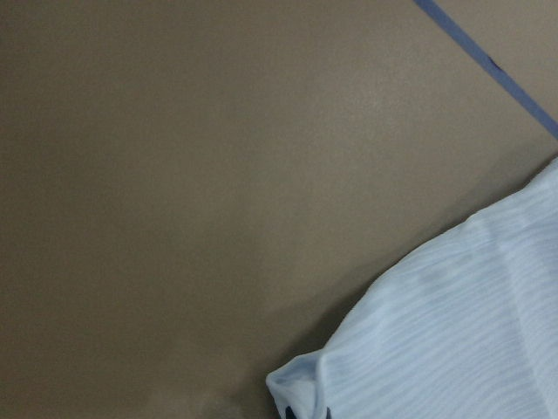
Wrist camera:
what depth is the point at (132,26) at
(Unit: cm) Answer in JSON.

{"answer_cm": 20.7}

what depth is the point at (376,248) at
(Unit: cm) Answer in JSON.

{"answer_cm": 22.8}

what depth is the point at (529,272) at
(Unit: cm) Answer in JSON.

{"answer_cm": 26.2}

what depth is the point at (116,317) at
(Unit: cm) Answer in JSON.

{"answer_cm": 17.9}

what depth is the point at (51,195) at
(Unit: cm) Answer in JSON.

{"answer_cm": 17.9}

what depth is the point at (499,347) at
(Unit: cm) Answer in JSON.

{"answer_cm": 24.4}

